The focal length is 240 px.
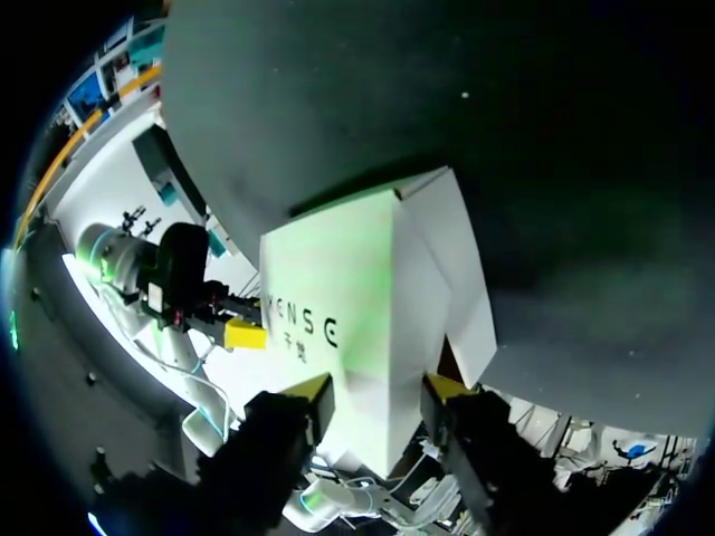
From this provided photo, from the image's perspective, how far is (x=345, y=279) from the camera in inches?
4.04

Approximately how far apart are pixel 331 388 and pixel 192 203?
50.43 inches

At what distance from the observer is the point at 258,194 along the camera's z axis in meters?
0.25

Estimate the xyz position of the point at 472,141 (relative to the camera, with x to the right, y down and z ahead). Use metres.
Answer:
(0.040, -0.058, 0.075)

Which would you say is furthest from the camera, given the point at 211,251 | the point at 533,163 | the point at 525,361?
the point at 211,251

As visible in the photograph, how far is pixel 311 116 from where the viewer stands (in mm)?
113

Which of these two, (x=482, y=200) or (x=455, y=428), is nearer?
(x=455, y=428)

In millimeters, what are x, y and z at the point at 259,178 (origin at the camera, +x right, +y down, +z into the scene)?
(-125, -118, 215)

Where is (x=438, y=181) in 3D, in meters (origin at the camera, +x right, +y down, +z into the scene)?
(0.027, -0.044, 0.089)

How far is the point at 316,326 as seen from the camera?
125 mm

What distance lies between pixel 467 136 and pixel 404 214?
4.4cm

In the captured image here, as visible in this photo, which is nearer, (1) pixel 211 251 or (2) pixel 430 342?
(2) pixel 430 342

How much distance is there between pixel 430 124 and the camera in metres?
0.08

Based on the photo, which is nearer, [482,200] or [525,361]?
[482,200]

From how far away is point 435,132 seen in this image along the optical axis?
82mm

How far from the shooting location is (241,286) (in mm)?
2763

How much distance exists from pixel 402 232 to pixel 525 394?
0.23m

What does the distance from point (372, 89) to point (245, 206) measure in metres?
0.32

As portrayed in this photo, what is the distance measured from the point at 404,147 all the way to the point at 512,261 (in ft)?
0.26

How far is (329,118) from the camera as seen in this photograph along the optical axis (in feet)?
0.35

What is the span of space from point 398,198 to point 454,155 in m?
0.04

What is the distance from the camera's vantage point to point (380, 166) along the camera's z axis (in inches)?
4.56

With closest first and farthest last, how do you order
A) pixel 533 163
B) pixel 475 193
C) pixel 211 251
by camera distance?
pixel 533 163
pixel 475 193
pixel 211 251
